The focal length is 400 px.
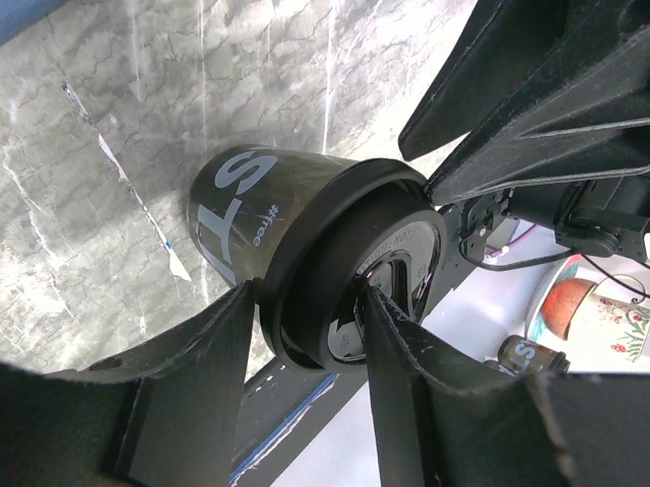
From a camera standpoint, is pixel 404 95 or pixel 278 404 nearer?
pixel 404 95

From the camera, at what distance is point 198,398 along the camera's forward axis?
3.29 inches

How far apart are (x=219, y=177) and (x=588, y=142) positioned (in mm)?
144

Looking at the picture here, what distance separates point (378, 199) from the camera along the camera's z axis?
0.437 feet

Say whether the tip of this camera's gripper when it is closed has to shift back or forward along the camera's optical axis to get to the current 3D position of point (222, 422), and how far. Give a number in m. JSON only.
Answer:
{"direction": "back", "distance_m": 0.047}

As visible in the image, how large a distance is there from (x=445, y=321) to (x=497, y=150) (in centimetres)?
39.5

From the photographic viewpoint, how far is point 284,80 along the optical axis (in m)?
0.21

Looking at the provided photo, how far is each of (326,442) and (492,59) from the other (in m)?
0.37

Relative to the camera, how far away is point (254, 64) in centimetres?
19.2

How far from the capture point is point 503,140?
0.13 m

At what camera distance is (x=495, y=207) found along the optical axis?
437mm

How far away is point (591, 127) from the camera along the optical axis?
0.13m

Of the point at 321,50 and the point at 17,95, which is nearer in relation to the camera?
the point at 17,95

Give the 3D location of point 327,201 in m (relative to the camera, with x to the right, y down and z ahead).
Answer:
(0.001, -0.014, 0.125)

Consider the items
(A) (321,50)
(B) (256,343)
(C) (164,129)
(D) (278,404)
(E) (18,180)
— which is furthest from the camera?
(D) (278,404)

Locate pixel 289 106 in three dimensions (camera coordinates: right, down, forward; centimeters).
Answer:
(-1.8, -7.6, 21.6)

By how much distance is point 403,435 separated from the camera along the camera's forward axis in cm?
7.1

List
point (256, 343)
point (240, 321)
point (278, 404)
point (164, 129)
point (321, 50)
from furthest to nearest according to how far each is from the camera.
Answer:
point (278, 404) > point (256, 343) > point (321, 50) > point (164, 129) > point (240, 321)

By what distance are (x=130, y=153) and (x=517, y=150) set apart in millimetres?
153

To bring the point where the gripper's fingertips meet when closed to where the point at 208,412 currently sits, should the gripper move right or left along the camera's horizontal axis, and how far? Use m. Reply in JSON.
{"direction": "left", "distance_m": 0.020}

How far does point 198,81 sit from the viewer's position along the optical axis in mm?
178

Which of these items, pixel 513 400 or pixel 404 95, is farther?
pixel 404 95

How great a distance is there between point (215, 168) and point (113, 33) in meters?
0.06

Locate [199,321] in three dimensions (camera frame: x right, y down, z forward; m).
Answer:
(-0.032, 0.020, 0.103)

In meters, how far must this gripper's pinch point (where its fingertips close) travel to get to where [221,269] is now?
0.04

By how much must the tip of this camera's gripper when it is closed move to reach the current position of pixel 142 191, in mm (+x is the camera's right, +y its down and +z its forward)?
(-76, -43, 30)

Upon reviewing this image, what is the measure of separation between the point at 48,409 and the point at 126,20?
0.16 meters
